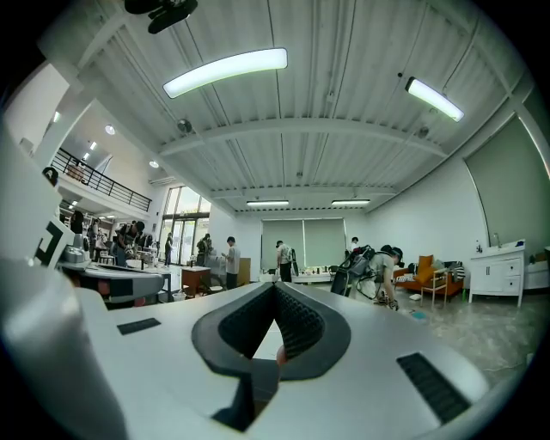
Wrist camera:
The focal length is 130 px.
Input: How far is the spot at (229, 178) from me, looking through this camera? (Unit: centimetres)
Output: 301.8
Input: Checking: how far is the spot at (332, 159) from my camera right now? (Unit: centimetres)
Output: 234.4
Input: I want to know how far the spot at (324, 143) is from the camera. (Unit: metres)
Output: 1.960
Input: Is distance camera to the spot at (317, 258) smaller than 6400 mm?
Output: Yes
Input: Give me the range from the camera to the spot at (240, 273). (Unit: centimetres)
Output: 476.8
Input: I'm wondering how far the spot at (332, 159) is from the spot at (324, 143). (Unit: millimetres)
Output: 497
